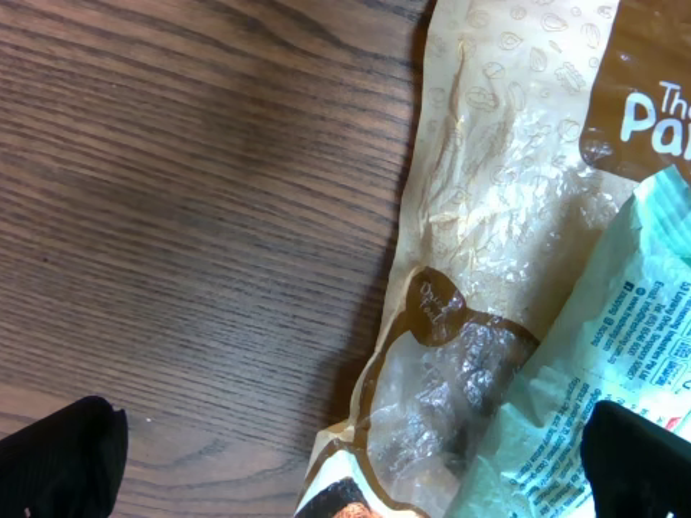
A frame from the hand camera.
Q: What is the full left/right, up/down, forward/back move of the jaws toward the brown snack bag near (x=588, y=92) (inches)? Positive means left and up and forward.
A: (-2.4, +2.3, +2.0)
Q: What's the vertical misalignment between the gripper heading and the mint-green packet, seen in the wrist cam (inches)? Positive means up.
A: +1.0
Q: Which way, and how far, should the hand shift sideways to be centered on the mint-green packet (inches)? Positive means left.
A: -2.7
